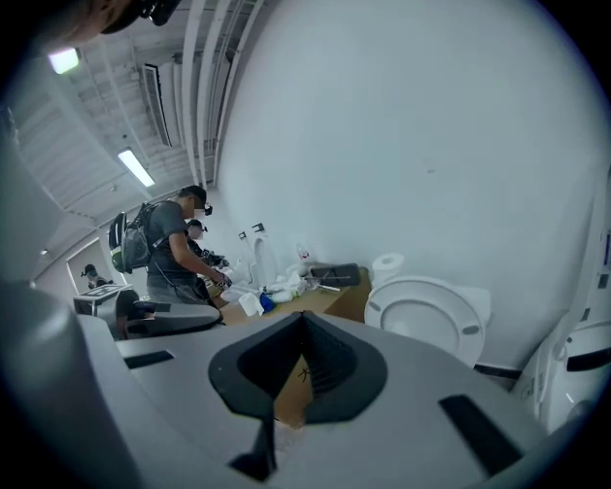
1. Estimate depth: the spot at pixel x=222, y=245. Round it.
296 cm
2. How long would a straight line from the spot at pixel x=197, y=137 to the spot at pixel x=246, y=225 be? Round it.
138 cm
3. Does the spot at pixel x=246, y=225 or the spot at pixel x=427, y=293 sit farther from the camera?
the spot at pixel x=246, y=225
4. How far away does the spot at pixel x=285, y=241 sit from the point where this was shot? Round it.
128 cm
5. Range to the spot at pixel x=197, y=137? Round it.
141 cm
